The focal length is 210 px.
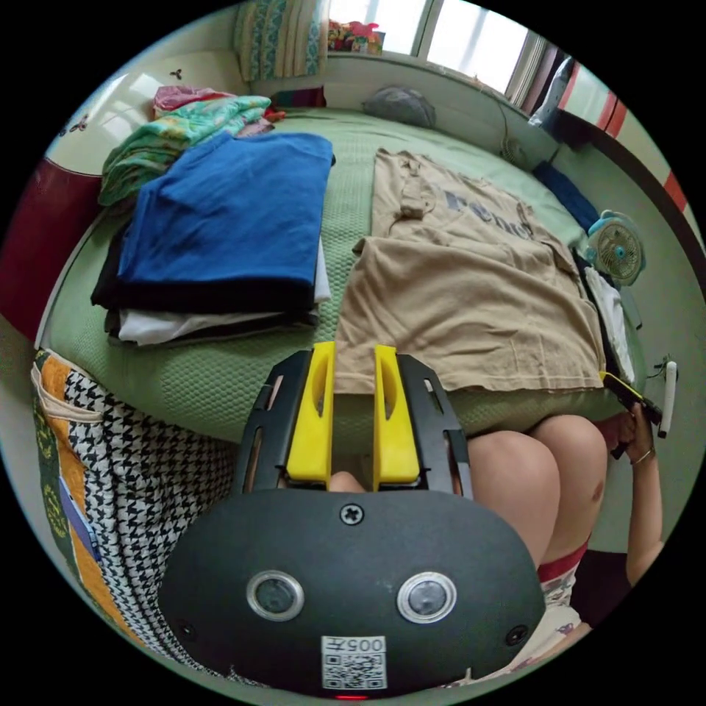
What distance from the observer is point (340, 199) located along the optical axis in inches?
10.71

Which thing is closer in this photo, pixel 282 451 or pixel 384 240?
pixel 282 451

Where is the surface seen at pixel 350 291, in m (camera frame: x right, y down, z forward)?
(-0.008, -0.075, 0.225)

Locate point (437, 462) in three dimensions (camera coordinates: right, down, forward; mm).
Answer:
(29, 38, 66)

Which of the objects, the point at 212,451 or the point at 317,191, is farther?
the point at 212,451

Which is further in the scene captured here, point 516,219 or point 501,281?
point 516,219

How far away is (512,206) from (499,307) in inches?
17.82

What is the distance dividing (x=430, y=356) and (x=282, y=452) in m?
0.192

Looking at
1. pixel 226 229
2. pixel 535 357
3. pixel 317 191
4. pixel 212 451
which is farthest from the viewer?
pixel 212 451

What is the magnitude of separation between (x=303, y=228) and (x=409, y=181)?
0.298 meters

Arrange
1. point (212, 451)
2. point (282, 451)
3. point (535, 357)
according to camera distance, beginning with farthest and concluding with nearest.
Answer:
point (212, 451) > point (535, 357) > point (282, 451)

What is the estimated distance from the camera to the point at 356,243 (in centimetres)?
24.9

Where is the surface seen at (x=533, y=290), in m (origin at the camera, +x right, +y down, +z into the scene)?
(0.320, -0.122, 0.280)

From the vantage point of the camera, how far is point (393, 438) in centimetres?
7.4

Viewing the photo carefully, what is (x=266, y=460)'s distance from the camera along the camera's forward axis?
6.4 cm

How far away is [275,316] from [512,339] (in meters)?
0.304

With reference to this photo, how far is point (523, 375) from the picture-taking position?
228 millimetres

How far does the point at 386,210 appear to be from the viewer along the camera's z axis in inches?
10.39

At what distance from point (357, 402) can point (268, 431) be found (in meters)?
0.142

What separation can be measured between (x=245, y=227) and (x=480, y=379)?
0.315 m

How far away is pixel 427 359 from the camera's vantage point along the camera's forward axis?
0.726ft

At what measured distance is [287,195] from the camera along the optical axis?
18.7cm

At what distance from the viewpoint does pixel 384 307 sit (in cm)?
22.9
